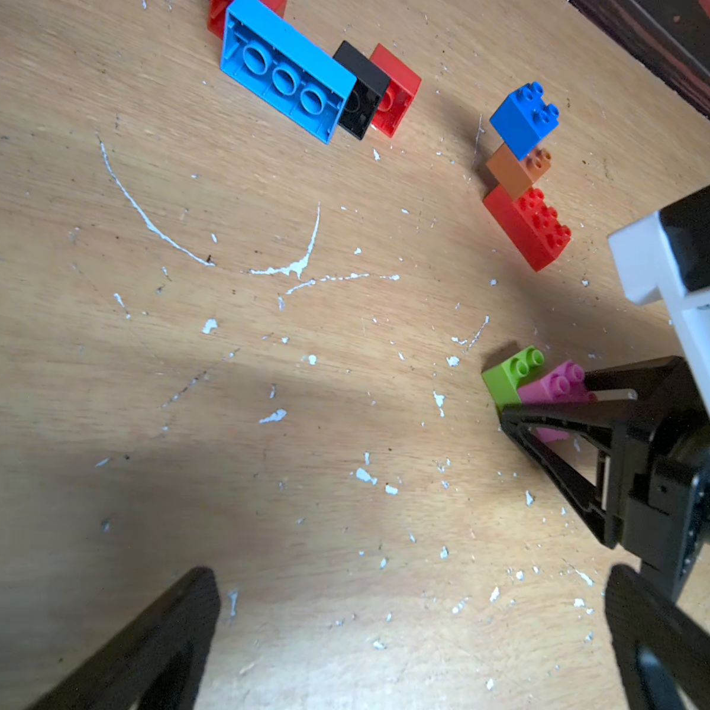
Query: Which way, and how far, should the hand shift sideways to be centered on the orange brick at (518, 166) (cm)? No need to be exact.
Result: 8 cm right.
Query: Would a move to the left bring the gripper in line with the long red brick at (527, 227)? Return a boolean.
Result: False
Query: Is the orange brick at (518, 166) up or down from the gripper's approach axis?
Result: Up.
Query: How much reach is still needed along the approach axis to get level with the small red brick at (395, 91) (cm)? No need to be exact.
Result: 22 cm.
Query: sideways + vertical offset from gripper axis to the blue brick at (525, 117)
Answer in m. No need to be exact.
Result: 0.07 m right, 0.10 m up.
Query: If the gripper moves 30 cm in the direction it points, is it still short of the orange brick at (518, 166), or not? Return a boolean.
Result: False
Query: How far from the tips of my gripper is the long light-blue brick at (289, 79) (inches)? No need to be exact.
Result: 9 in.
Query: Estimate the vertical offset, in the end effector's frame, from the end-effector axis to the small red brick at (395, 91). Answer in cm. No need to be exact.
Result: 11 cm up.
